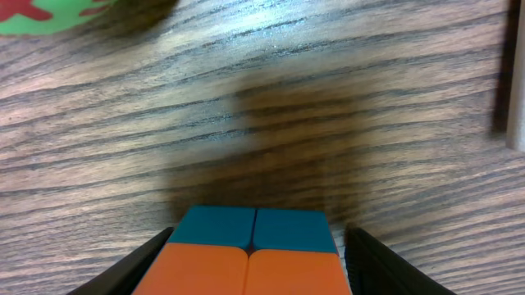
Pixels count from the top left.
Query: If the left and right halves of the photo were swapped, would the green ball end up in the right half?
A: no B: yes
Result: B
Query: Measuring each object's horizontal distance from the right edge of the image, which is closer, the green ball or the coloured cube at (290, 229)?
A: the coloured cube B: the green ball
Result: A
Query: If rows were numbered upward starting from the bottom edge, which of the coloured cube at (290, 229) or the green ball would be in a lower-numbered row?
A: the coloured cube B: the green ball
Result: A
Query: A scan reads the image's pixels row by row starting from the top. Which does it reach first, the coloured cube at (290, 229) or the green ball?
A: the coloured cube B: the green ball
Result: B
